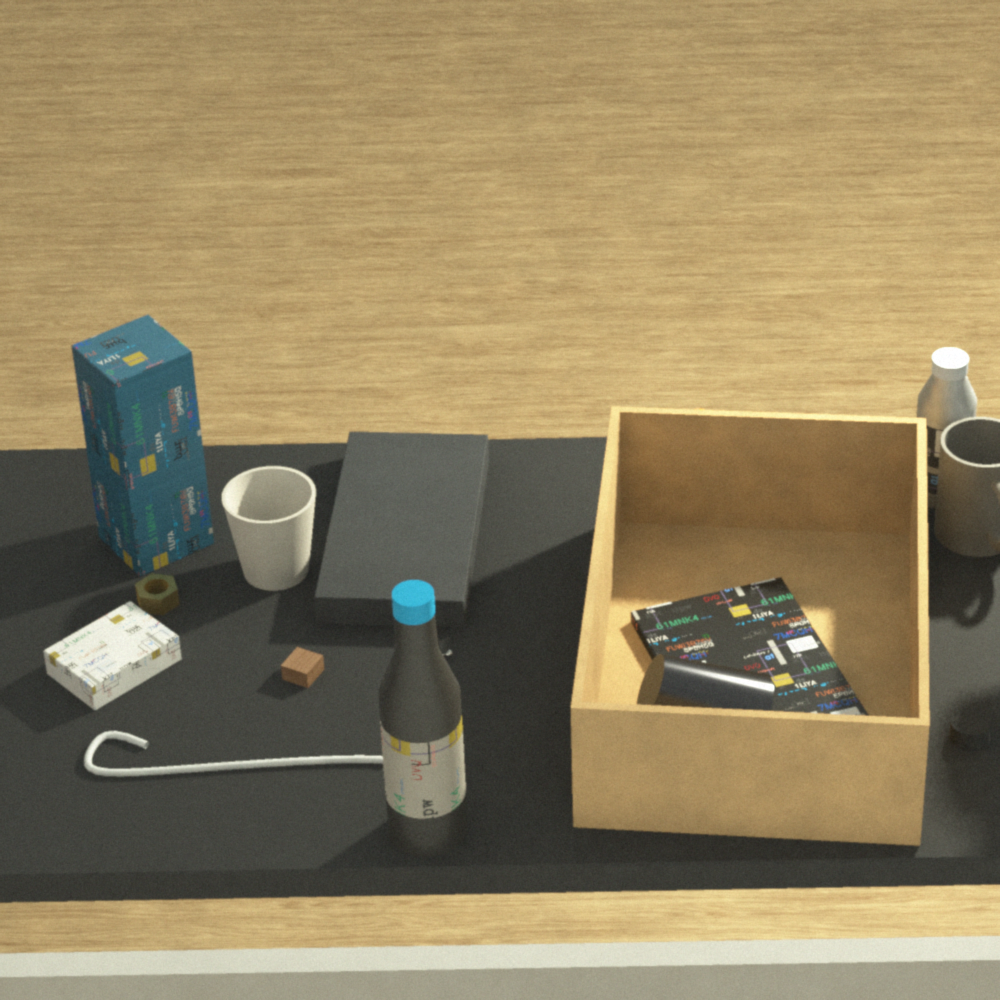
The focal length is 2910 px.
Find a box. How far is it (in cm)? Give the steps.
Pixel: (112, 655)
Edges: (62, 684), (162, 625)
Span in pixels = sqrt((162 - 62)**2 + (684 - 625)**2) = 116 px
Real span ~ 9.4 cm
Depth = focal length * real span / span in pixels = 2910 * 9.4 / 116 = 235.8 cm
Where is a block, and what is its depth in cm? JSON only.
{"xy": [302, 667], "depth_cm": 233.9}
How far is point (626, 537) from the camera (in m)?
2.479
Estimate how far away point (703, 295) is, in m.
4.006
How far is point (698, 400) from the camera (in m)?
3.809
